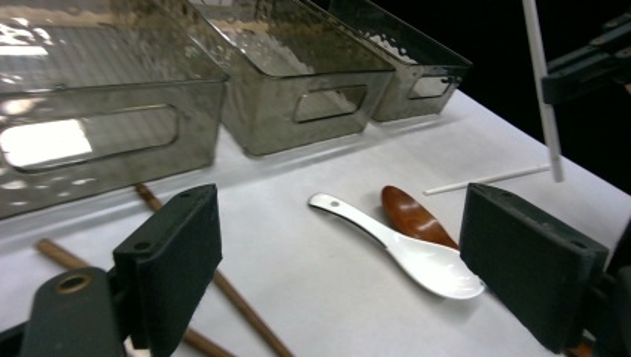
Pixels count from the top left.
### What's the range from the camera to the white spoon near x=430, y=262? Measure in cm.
Somewhere near 23.0 cm.

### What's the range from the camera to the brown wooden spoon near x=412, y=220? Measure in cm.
About 25.1 cm.

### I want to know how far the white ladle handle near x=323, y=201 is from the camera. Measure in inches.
Roughly 9.8 in from the viewpoint.

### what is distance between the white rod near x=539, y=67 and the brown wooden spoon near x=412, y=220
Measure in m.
My estimate is 0.146 m.

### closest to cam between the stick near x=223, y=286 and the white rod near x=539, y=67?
I'd say the stick.

